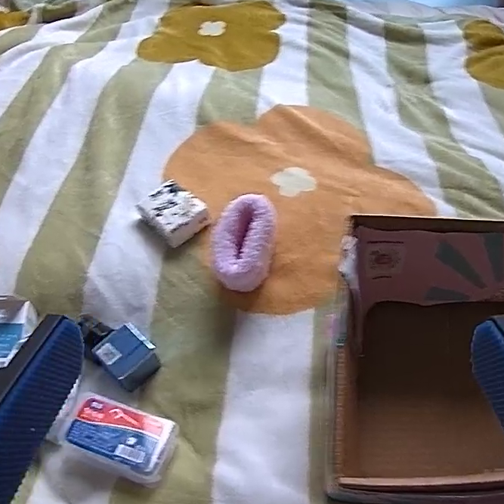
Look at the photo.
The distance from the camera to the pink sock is 387 millimeters.
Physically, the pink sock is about 81 millimeters in length.
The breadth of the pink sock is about 51 millimeters.
